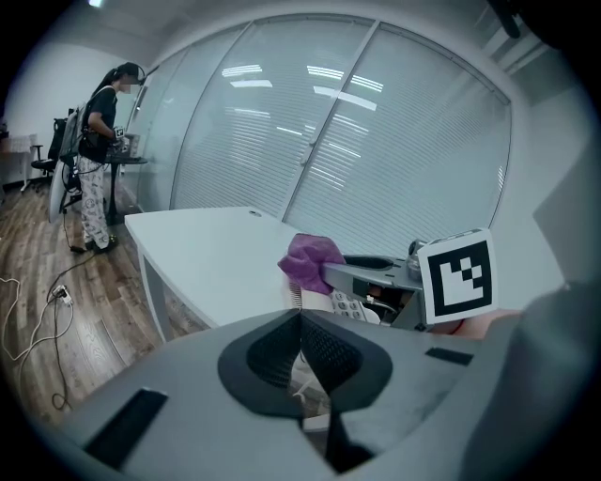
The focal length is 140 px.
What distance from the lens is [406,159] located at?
52.9cm

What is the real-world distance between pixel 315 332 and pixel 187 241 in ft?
1.106

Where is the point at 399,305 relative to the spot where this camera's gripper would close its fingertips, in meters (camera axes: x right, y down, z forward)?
(0.095, 0.015, 0.012)

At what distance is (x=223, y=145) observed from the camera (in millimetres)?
756

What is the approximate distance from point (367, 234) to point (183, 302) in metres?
0.726

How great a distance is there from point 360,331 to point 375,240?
26.91 inches

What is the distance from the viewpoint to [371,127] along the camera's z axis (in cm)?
53.9

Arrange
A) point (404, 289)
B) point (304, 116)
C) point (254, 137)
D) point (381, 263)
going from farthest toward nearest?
point (254, 137), point (304, 116), point (381, 263), point (404, 289)

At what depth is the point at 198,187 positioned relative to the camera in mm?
889

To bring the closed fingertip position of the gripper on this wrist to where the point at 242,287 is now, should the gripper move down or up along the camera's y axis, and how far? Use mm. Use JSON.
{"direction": "down", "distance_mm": 35}

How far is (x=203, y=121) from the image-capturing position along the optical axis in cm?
75.6

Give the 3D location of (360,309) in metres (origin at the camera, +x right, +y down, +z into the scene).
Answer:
(0.120, 0.140, 0.254)

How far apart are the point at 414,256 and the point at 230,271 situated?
11.83 inches

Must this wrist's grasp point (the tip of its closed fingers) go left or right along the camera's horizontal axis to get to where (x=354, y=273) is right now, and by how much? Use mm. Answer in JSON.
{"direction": "right", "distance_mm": 52}

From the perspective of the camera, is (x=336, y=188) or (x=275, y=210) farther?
(x=275, y=210)

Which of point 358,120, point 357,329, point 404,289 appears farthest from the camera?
point 358,120

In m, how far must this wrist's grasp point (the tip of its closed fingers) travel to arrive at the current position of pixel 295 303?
0.093

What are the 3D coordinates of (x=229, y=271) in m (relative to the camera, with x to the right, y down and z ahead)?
(-0.142, 0.065, 0.265)

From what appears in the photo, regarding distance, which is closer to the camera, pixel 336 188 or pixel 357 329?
pixel 357 329

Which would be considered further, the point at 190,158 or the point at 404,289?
the point at 190,158

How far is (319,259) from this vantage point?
0.192m

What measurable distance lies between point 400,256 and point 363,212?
300mm

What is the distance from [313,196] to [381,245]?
42.7 centimetres

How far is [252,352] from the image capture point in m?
0.061

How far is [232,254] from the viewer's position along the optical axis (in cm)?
32.2

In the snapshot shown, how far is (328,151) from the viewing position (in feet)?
2.060

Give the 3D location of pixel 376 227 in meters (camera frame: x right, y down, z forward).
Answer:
(0.374, -0.058, 0.648)
